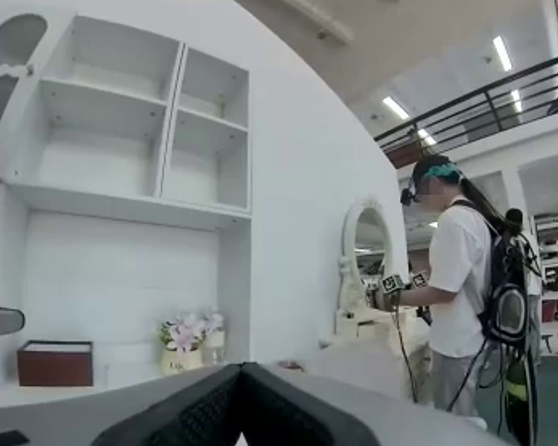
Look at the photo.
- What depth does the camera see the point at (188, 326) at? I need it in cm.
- The point at (188, 326) sits about 60.5cm away.
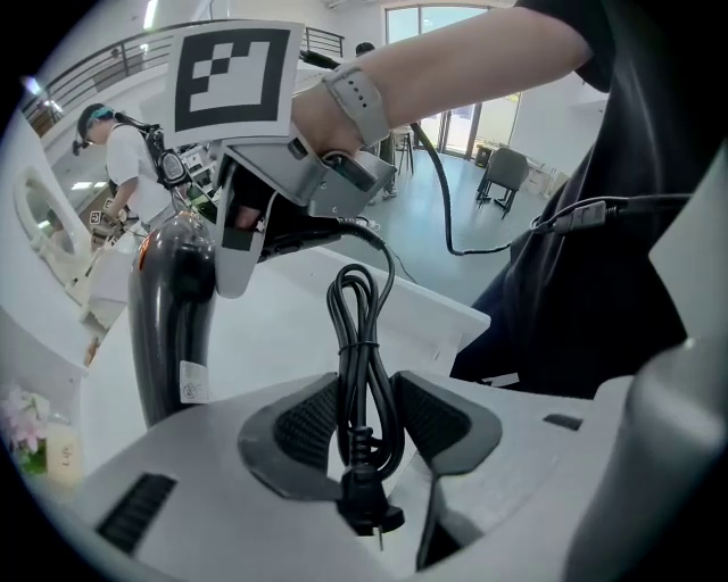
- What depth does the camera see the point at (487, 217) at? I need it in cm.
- The point at (487, 217) sits about 205.7cm away.
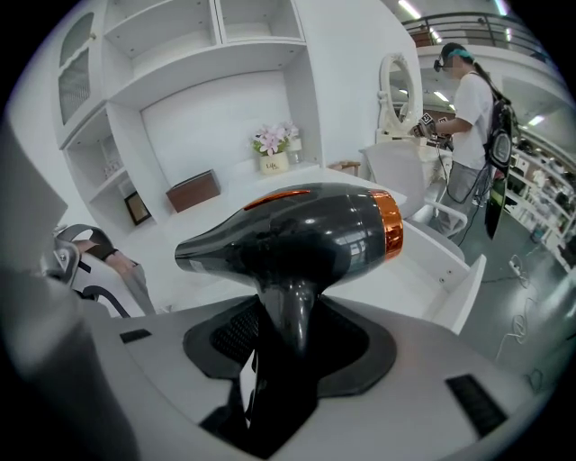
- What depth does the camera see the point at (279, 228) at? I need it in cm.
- The point at (279, 228) sits about 7.8cm away.
